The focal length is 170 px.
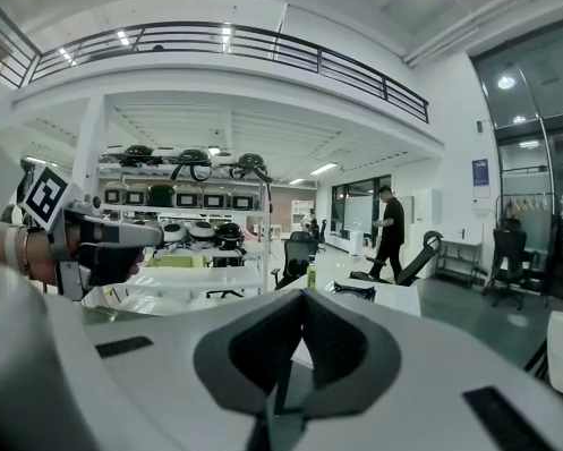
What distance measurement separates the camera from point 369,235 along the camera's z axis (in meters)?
4.760

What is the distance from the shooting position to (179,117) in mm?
2319

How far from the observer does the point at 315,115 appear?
5.805 ft

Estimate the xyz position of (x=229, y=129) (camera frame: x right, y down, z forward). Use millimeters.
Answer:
(-900, -1558, 2548)

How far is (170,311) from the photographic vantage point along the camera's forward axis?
1980mm

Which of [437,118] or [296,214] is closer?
[437,118]

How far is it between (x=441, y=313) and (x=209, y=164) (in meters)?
3.194

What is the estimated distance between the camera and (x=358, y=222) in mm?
5269

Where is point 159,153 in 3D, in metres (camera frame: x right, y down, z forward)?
(-1.273, -0.696, 1.495)

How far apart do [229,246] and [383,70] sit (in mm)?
4063

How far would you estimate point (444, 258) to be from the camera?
7.684 ft

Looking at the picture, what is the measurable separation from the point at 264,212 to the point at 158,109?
236.3 centimetres

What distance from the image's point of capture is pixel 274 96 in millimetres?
1556

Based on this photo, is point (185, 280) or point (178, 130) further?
point (178, 130)

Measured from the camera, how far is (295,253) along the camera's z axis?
2.609 m

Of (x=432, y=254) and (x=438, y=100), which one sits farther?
(x=438, y=100)

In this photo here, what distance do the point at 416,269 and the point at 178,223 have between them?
2.366 metres
